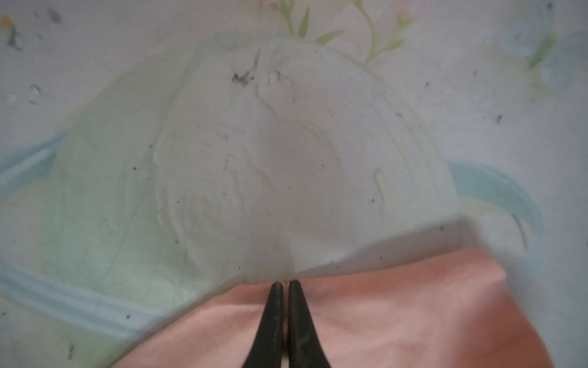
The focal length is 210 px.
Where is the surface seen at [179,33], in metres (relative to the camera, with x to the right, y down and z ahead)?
(-0.045, -0.057, 0.087)

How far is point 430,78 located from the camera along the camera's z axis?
9.0 centimetres

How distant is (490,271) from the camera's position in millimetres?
93

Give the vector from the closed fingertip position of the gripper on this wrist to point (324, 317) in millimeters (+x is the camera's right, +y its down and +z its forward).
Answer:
(18, 10, 2)

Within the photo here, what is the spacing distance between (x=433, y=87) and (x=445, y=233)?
0.205ft

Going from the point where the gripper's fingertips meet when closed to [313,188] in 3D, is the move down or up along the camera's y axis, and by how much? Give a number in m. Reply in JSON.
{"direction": "up", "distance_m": 0.046}

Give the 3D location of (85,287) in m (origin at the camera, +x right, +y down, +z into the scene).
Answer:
(-0.095, 0.049, 0.097)

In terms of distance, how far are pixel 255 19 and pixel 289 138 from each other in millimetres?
48

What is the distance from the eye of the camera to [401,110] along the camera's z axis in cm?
9.1

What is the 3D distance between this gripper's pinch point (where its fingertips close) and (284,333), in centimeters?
1.4

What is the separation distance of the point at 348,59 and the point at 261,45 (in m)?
0.038

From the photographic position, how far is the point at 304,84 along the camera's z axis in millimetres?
90

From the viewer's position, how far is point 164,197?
9.4 cm

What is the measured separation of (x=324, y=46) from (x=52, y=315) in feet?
0.565

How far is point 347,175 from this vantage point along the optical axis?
0.094 metres

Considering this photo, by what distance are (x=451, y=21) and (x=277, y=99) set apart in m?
0.081

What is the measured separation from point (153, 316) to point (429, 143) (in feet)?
0.491

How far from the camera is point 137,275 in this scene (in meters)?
0.097

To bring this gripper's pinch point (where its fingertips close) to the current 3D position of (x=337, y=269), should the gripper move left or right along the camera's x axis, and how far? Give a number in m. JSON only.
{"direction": "right", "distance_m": 0.025}

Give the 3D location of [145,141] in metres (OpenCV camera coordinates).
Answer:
(-0.062, -0.015, 0.091)

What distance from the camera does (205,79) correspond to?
89 millimetres

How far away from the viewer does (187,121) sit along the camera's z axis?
9.1 centimetres
